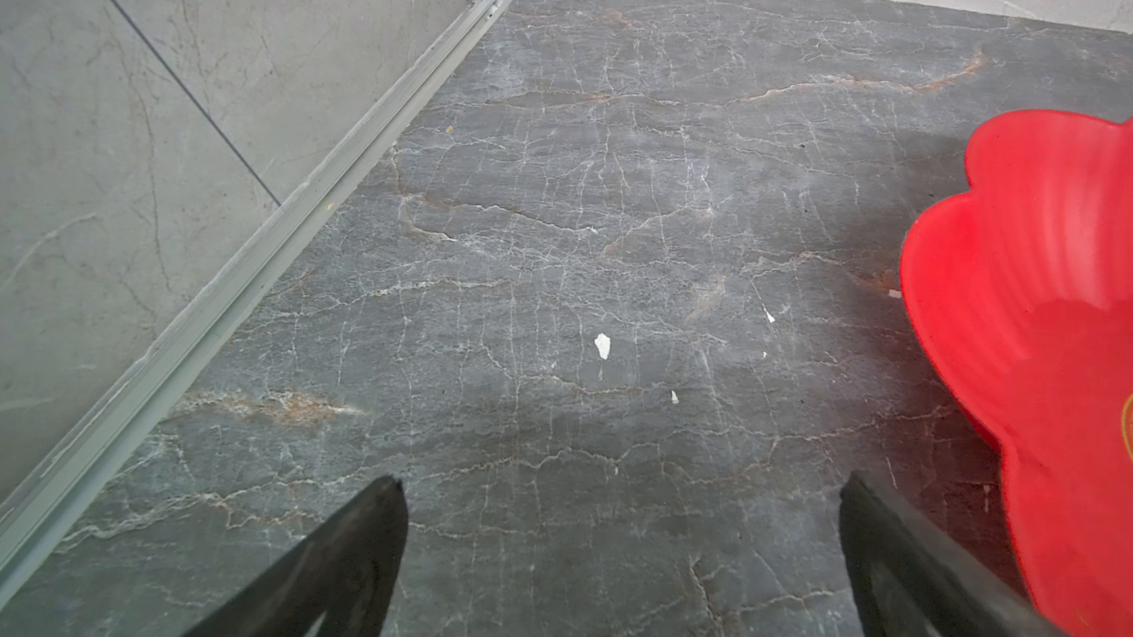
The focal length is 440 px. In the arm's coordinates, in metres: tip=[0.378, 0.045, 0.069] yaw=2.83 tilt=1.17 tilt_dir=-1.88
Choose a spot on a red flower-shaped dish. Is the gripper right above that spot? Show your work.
Red flower-shaped dish: at (1086, 291)
Where the gripper would land: (620, 557)
Offset right in the picture ≈ 0.207 m
Offset up in the picture ≈ 0.090 m
Picture right, in the arm's axes = (cos(yaw), sin(yaw)) = (cos(2.83), sin(2.83)) = (-0.952, 0.307)
Picture up, in the arm's axes = (-sin(yaw), cos(yaw)) = (-0.307, -0.952)
Move = offset right * picture right + offset up * picture up = 0.207 * (-0.952, 0.307) + 0.090 * (-0.307, -0.952) = (-0.225, -0.022) m
Goal = tip + move = (0.378, 0.045) + (-0.225, -0.022) = (0.153, 0.023) m
Length of the move = sqrt((-0.225)^2 + (-0.022)^2) = 0.226 m
Lined up (within 0.02 m)? 0.226 >= 0.02, so no
